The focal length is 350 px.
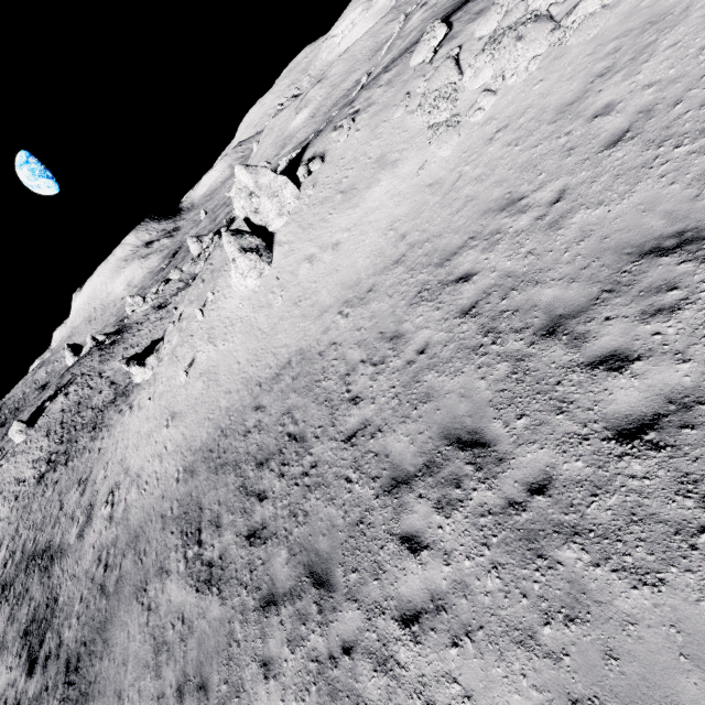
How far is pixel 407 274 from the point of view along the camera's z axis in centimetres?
1052

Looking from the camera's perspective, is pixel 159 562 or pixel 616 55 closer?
pixel 616 55

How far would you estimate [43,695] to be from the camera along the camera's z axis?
513 inches

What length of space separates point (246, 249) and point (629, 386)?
55.8 feet

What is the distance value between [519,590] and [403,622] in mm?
2017

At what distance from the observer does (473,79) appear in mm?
11781

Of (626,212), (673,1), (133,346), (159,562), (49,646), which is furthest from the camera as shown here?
(133,346)

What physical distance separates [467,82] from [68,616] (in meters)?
26.4

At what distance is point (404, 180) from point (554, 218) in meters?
7.32

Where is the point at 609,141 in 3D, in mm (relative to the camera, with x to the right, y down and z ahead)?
(5031, -4126, 6895)

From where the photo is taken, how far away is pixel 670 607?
11.0ft

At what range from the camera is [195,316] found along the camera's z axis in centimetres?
2250

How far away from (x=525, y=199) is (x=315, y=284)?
350 inches

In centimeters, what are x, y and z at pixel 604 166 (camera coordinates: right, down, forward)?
(482, -355, 675)

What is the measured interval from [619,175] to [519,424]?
16.2 ft

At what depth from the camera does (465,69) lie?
41.6 ft

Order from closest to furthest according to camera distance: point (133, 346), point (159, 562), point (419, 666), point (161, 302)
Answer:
point (419, 666)
point (159, 562)
point (133, 346)
point (161, 302)

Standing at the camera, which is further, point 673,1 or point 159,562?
point 159,562

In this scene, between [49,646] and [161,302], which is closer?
[49,646]

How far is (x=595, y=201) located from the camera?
6555 millimetres

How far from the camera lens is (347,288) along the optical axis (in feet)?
43.3

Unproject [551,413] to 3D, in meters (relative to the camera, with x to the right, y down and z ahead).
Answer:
(2.96, 0.91, 5.25)

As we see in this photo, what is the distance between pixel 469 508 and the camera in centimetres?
550
